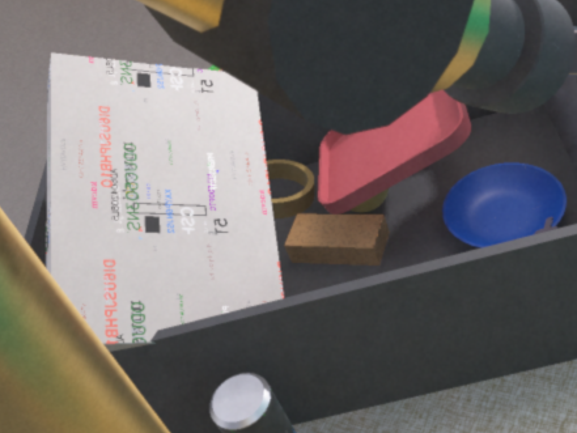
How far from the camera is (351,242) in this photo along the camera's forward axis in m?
0.873

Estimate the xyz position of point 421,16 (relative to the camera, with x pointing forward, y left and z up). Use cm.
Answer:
(22.9, -3.9, 5.9)

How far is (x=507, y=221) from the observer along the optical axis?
2.821 ft

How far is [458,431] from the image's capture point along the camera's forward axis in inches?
27.86

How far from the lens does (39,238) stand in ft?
2.766

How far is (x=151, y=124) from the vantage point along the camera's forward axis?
2.519 feet

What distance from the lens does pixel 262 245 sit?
0.748m

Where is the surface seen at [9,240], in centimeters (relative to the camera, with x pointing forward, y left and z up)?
(24.9, 8.7, -0.7)

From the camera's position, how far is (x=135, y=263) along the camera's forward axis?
698 millimetres

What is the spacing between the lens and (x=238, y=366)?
2.298 ft

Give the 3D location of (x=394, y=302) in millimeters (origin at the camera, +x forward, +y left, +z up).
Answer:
(653, -89, -73)

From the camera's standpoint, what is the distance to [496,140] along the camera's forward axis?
3.168 feet
